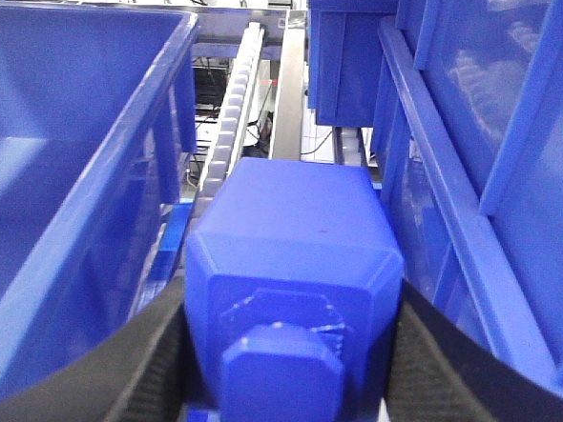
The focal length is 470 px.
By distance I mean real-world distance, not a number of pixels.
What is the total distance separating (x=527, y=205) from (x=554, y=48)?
76 millimetres

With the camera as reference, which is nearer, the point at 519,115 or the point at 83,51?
the point at 519,115

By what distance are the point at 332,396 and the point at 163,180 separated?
1.338ft

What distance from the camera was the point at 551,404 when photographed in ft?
0.218

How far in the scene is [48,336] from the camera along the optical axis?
0.805 ft

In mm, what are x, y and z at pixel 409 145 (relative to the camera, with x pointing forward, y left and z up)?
(432, -118, 61)

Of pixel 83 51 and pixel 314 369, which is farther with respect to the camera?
pixel 83 51

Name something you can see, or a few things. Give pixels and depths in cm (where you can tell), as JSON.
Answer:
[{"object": "block", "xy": [291, 238], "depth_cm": 9.8}, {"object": "bin", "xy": [80, 170]}]

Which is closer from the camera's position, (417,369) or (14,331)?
(417,369)

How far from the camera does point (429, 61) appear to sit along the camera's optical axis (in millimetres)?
403

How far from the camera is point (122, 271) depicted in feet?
1.210

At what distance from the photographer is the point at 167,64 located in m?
0.424

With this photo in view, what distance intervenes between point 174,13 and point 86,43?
0.355 feet

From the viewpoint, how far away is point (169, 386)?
95mm

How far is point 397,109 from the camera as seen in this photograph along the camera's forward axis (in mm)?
450

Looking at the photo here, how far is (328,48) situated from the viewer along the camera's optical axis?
58.1cm

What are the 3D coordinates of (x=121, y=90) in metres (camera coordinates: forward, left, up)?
(0.570, 0.192, 0.146)

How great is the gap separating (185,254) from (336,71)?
0.544 meters
